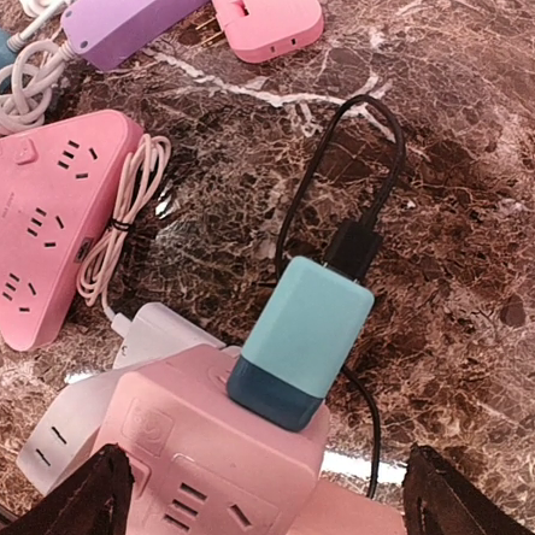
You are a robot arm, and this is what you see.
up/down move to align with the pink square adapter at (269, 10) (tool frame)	0.127 m up.
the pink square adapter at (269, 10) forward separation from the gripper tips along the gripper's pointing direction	0.185 m.
